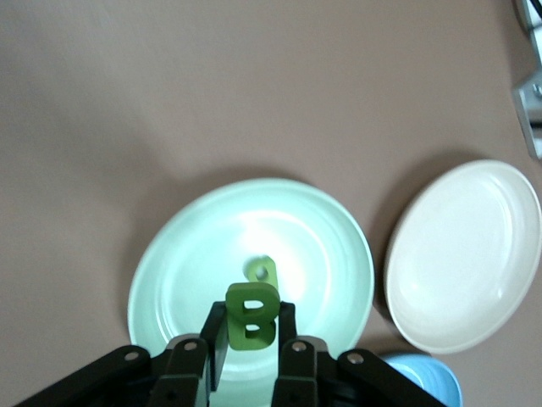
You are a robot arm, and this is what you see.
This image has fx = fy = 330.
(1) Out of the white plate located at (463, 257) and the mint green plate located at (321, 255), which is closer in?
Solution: The mint green plate.
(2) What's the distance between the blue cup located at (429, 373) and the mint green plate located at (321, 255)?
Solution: 19.5 cm.
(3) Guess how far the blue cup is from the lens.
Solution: 34.7 cm.
